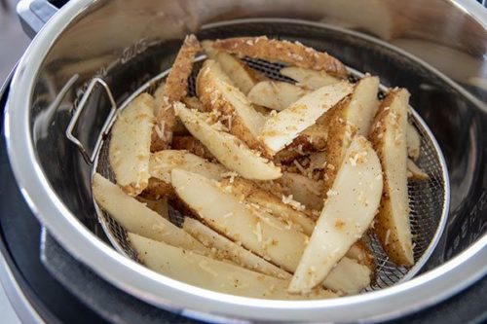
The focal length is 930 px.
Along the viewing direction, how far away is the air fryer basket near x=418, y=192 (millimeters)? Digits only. 526
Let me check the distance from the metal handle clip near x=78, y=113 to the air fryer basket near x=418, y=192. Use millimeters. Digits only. 195
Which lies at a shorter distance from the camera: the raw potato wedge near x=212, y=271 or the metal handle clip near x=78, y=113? raw potato wedge
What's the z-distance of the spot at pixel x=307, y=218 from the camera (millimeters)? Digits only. 449
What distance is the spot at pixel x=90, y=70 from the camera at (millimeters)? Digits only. 523
